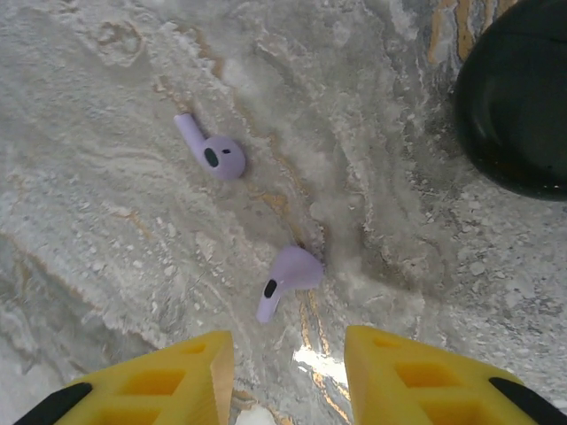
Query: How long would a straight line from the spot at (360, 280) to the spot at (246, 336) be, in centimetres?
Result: Around 5 centimeters, point to point.
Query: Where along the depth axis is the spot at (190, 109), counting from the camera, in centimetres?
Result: It's roughly 13 centimeters from the lens.
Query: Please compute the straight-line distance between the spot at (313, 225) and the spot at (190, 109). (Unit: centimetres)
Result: My estimate is 6 centimeters.
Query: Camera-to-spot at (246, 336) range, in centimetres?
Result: Looks like 13 centimeters.
